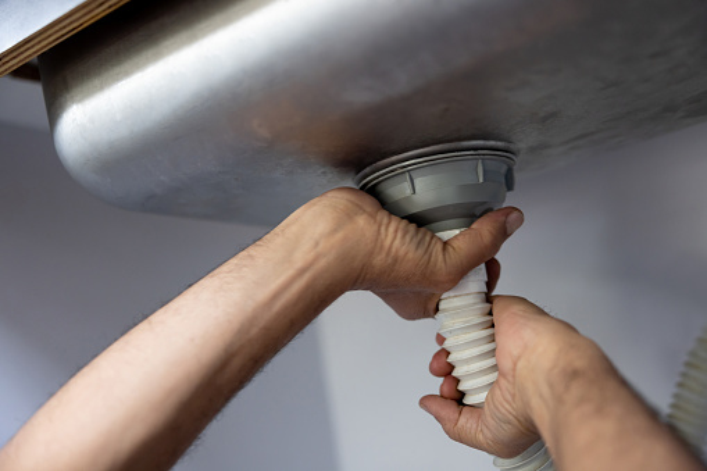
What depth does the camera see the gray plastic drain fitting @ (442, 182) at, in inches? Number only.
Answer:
27.7
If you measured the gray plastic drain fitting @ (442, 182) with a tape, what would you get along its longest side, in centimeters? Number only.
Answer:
11.0
